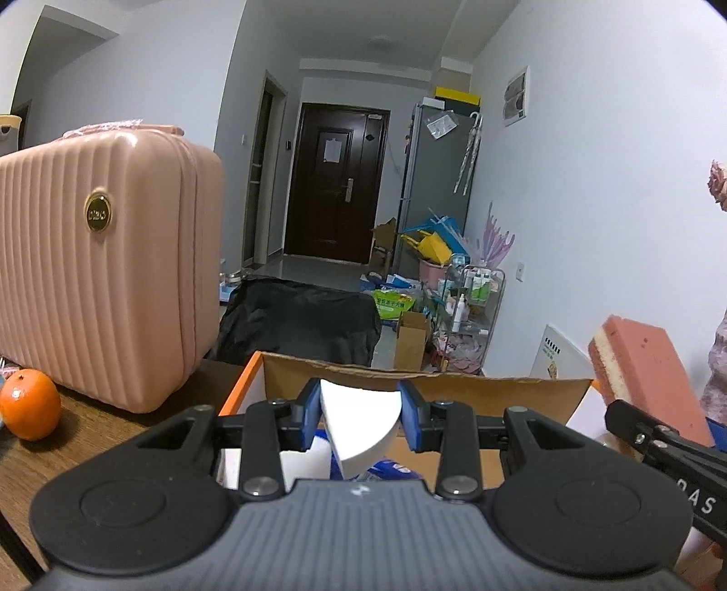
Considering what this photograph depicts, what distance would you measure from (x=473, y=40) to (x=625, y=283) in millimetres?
2748

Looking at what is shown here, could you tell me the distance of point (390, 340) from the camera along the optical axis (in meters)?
2.227

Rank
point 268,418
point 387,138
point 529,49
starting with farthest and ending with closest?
point 387,138
point 529,49
point 268,418

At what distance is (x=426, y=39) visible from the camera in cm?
268.9

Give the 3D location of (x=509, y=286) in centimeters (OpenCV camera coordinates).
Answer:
(78.7, -9.0, 169.5)

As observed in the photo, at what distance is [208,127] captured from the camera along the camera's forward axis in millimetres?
2082

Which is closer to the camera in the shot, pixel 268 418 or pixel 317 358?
pixel 268 418

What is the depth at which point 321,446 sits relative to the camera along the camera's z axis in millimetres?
172

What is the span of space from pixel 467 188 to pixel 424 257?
73.2 cm

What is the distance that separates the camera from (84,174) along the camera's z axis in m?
0.167

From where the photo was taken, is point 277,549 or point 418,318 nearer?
point 277,549

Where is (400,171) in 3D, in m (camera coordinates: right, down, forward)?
(0.512, -1.755, 4.263)

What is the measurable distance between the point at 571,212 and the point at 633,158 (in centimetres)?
40.8

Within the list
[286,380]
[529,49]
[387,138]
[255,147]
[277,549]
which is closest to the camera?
[277,549]

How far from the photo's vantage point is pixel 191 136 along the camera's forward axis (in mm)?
2096

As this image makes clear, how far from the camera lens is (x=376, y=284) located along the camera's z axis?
290.1 centimetres

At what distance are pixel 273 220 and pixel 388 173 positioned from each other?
1619mm

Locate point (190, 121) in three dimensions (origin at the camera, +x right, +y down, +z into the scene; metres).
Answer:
(-1.293, -1.369, 2.058)

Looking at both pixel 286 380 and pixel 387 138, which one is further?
pixel 387 138

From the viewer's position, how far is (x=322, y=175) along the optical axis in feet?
14.156

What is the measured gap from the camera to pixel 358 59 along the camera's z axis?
3.496 meters

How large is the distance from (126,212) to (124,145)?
0.151 ft

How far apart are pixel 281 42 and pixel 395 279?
9.168ft
